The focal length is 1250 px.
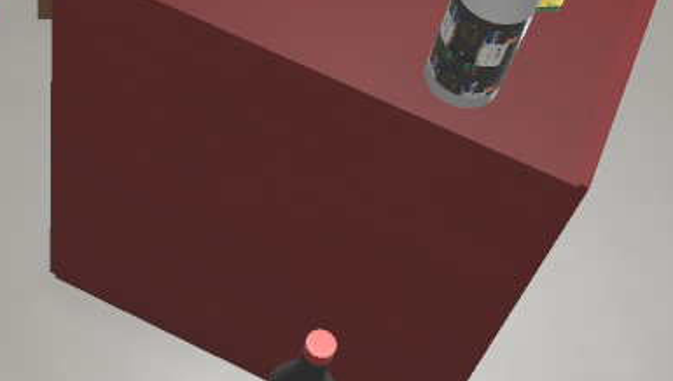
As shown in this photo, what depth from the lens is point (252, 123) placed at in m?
1.15

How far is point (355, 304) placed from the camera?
51.60 inches

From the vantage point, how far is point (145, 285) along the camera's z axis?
1463 millimetres

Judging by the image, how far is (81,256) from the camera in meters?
1.47

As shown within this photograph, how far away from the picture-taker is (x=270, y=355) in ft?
4.82

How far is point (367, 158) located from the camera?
3.667 ft

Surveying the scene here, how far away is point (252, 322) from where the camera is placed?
1.43 metres

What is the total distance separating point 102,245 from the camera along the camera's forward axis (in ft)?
4.70

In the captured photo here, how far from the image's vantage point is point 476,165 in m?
1.07
